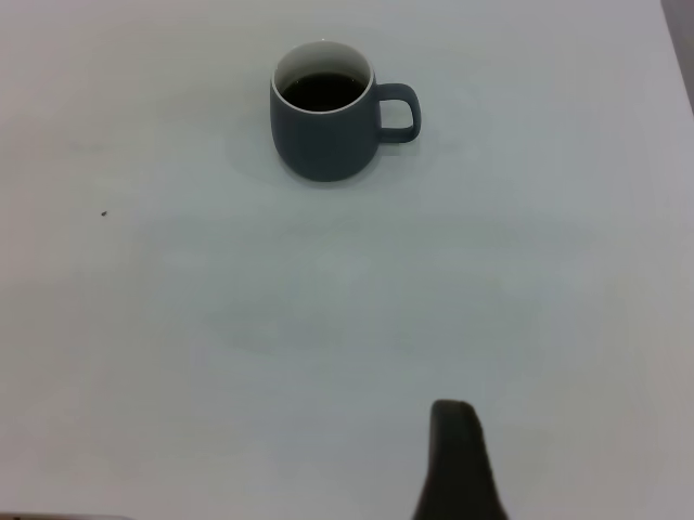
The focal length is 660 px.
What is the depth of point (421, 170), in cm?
66.7
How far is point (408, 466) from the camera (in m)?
0.523
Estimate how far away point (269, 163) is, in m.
0.669
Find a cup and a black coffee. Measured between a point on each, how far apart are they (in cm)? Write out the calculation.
Cup: at (329, 134), depth ≈ 56.3 cm
Black coffee: at (317, 92), depth ≈ 60.0 cm
Offset across the image ≈ 4.7 cm
Depth offset = 60.0 − 56.3 = 3.7 cm
Distance = √(offset across the image² + depth offset²) = √(4.7² + 3.7²) = 6.0 cm
